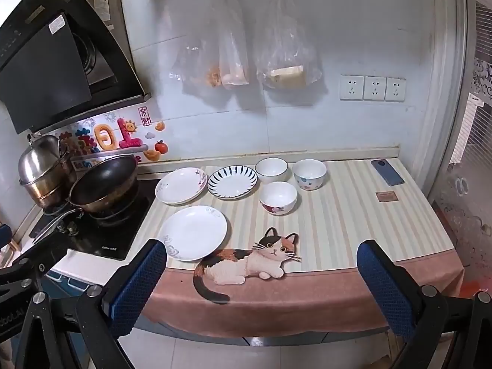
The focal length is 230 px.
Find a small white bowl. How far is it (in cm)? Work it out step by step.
Position in the image: (278, 197)
Endpoints: (259, 198), (297, 198)
Apparent size = 297 - 259 = 38 px
Physical size ~ 11.4 cm
Depth = focal length * physical size / apparent size = 230 * 11.4 / 38 = 69.0 cm
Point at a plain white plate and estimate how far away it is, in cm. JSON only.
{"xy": [193, 232], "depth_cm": 63.2}
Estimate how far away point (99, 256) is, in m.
0.566
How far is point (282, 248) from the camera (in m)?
0.574
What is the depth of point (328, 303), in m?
0.439
